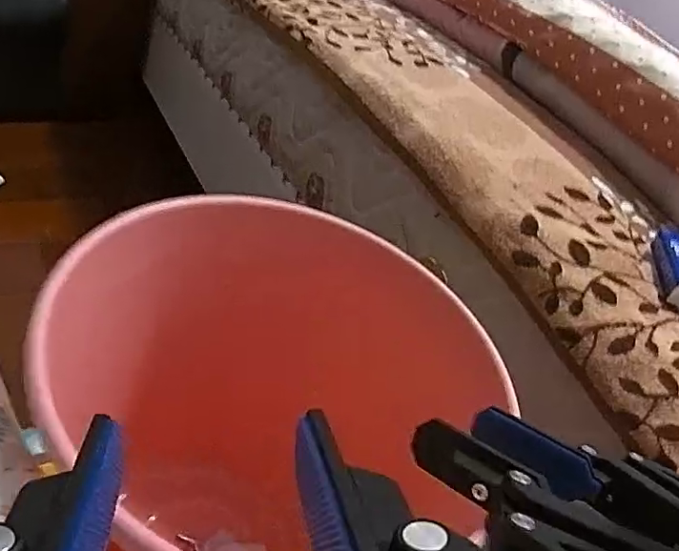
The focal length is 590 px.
which nearer pixel (151, 119) vs pixel (41, 392)	pixel (41, 392)
pixel (567, 28) depth value (mm)	664
pixel (576, 7) depth (mm)	682
depth at pixel (112, 70) (mm)	1191
distance between pixel (567, 28) and pixel (112, 70) (mm)	969
pixel (154, 63) depth estimate (mm)	1201
